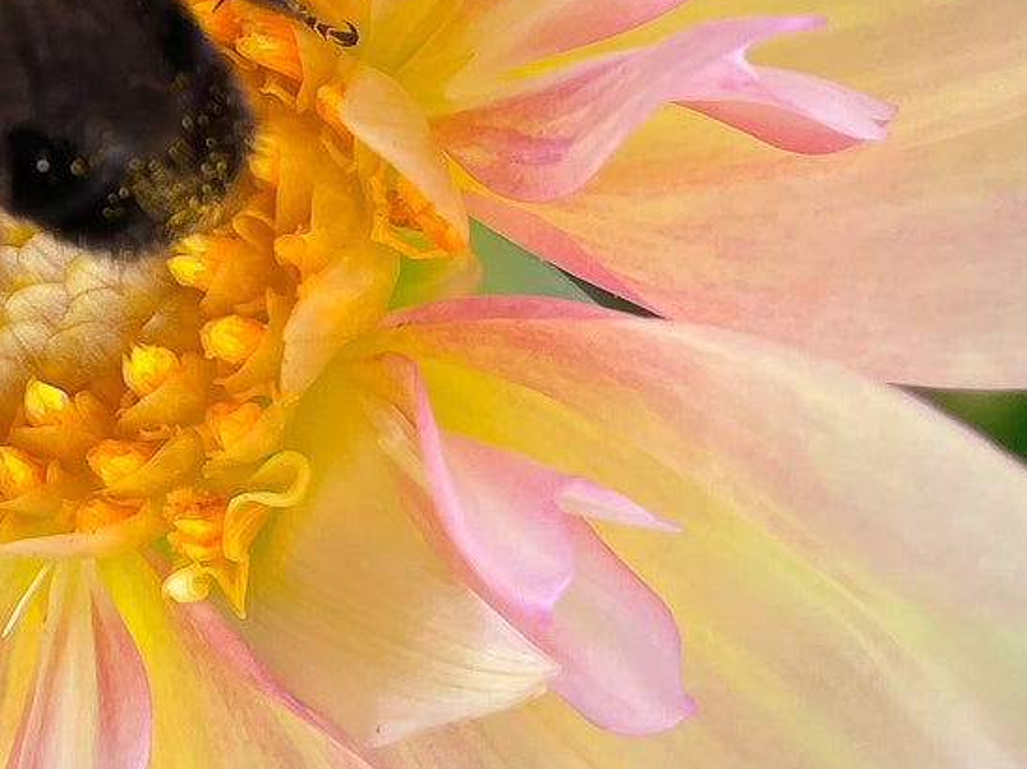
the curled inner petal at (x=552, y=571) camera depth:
10.5 centimetres
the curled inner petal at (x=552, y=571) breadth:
0.5 centimetres
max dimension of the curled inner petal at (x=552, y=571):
1.4 centimetres
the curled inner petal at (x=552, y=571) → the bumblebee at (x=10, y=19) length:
3.1 centimetres
